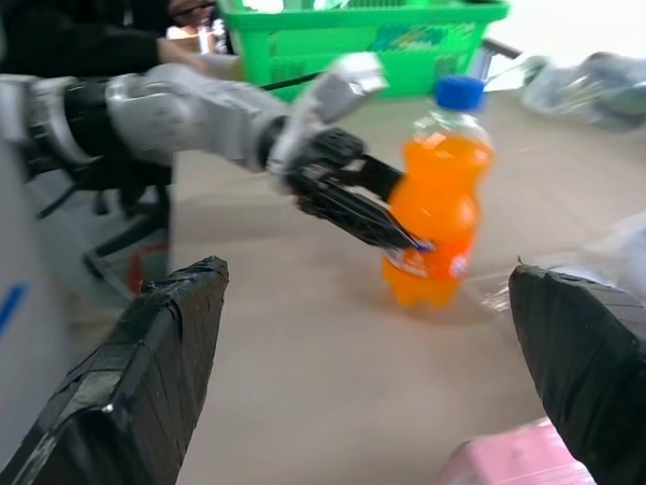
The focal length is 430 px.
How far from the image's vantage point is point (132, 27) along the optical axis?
924 millimetres

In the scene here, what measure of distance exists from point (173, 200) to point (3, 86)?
0.161 meters

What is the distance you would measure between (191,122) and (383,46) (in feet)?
1.271

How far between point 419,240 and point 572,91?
493 millimetres

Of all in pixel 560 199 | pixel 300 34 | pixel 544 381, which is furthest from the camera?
pixel 300 34

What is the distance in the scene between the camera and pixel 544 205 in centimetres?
41.6

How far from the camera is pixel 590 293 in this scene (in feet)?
0.244

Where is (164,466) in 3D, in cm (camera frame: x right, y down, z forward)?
(-2.5, 3.6, 6.7)

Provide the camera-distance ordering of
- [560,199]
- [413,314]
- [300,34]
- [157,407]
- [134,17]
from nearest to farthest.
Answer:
[157,407] < [413,314] < [560,199] < [300,34] < [134,17]

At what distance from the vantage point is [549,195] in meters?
0.432

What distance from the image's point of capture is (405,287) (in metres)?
0.305

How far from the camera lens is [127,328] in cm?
6.6

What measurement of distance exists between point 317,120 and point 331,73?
0.032 meters

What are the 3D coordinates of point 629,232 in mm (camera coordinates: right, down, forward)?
(231, -7, 317)

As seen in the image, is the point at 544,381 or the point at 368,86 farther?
the point at 368,86

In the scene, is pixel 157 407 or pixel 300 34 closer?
pixel 157 407

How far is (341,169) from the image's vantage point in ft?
0.995

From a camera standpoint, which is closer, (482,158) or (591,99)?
(482,158)

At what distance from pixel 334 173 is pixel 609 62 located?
52.7 centimetres

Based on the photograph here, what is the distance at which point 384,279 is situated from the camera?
339 millimetres

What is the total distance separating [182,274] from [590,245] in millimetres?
381

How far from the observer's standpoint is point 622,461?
0.065 meters

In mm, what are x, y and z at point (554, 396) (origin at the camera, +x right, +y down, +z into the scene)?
(45, 30, 81)
